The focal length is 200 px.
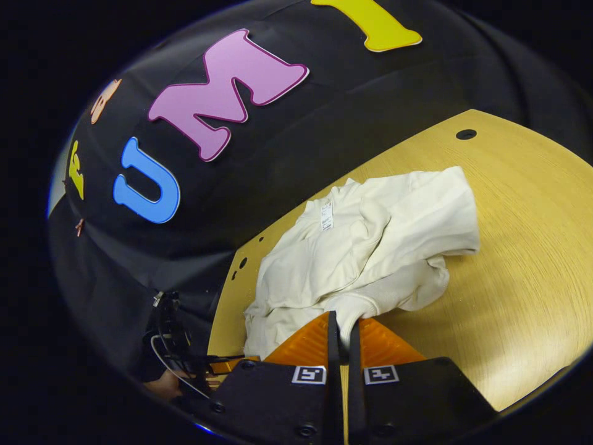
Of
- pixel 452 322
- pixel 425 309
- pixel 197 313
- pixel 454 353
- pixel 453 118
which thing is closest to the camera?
pixel 454 353

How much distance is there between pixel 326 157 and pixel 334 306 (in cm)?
48.1

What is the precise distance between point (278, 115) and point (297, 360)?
51.0cm

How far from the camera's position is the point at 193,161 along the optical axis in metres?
0.49

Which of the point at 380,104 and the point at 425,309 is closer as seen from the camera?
the point at 425,309

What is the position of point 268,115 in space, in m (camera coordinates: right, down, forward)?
(-0.082, -0.292, 0.422)

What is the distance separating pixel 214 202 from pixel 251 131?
11.41 inches

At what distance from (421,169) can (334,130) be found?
245 millimetres

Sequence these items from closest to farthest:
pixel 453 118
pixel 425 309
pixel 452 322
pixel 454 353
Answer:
pixel 454 353 < pixel 452 322 < pixel 425 309 < pixel 453 118

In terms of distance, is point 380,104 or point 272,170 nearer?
point 380,104

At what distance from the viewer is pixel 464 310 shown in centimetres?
14.3

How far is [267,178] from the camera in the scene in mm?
571

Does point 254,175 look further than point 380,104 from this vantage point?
Yes

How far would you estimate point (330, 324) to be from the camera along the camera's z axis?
0.11m

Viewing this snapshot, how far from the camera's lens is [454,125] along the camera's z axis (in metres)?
0.35

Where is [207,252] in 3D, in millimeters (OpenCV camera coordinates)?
(-405, 146, 829)

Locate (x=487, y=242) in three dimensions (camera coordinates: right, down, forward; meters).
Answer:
(0.239, 0.028, 0.166)

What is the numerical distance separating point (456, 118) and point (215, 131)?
2.175 ft

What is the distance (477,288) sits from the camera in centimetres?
14.5

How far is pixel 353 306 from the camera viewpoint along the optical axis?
124mm

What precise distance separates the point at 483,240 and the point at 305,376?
268mm

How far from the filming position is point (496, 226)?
0.536 feet

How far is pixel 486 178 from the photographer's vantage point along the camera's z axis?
210mm
